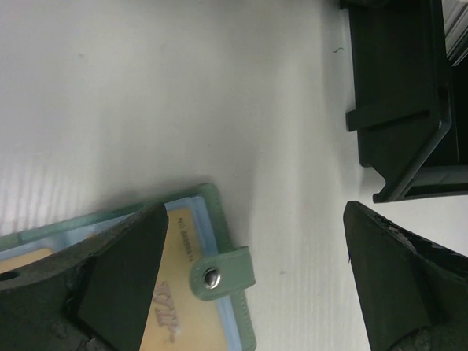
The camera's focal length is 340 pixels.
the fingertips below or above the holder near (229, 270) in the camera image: above
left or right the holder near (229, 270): left
